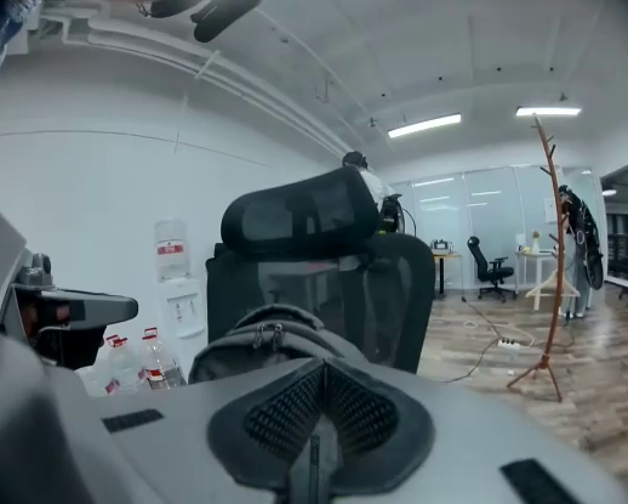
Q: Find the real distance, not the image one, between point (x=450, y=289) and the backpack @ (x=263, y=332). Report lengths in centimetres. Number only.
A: 386.3
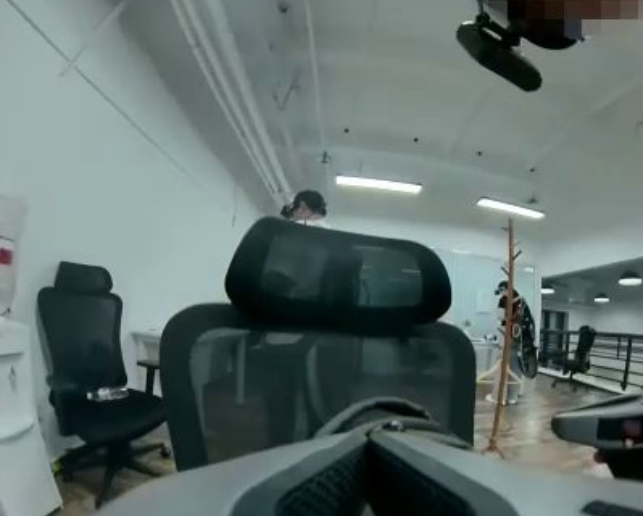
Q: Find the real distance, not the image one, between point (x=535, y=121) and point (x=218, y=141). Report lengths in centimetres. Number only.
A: 377.9
